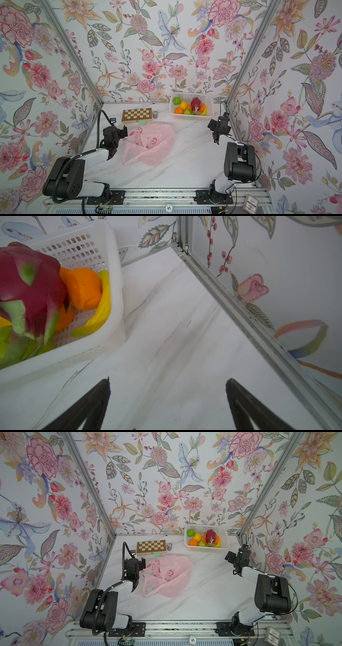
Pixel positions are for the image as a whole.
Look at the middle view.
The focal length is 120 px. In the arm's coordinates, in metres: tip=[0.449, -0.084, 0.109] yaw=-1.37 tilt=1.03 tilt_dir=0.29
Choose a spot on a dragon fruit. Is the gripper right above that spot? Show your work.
Dragon fruit: at (27, 289)
Spot straight below the gripper: (176, 393)
Gap right in the image ≈ -0.172 m
Gap up in the image ≈ 0.095 m
Image right, in the arm's axes = (cos(yaw), sin(yaw)) = (cos(-1.37), sin(-1.37)) = (0.199, -0.980)
Image up, in the arm's axes = (-sin(yaw), cos(yaw)) = (0.980, 0.199)
Move = gap right × image right + gap up × image up = -0.172 × (0.199, -0.980) + 0.095 × (0.980, 0.199) = (0.059, 0.187) m
Target = tip + move = (0.449, -0.084) + (0.059, 0.187) = (0.508, 0.103) m
Distance to move = √(0.059² + 0.187²) = 0.196 m
Lined up (within 0.02 m)? 0.196 ≥ 0.02, so no
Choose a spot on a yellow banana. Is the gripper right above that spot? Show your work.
Yellow banana: at (99, 312)
Spot straight below the gripper: (176, 393)
Gap right in the image ≈ -0.127 m
Gap up in the image ≈ 0.111 m
Image right, in the arm's axes = (cos(yaw), sin(yaw)) = (cos(-1.37), sin(-1.37)) = (0.199, -0.980)
Image up, in the arm's axes = (-sin(yaw), cos(yaw)) = (0.980, 0.199)
Move = gap right × image right + gap up × image up = -0.127 × (0.199, -0.980) + 0.111 × (0.980, 0.199) = (0.084, 0.147) m
Target = tip + move = (0.449, -0.084) + (0.084, 0.147) = (0.533, 0.063) m
Distance to move = √(0.084² + 0.147²) = 0.169 m
Lined up (within 0.02 m)? 0.169 ≥ 0.02, so no
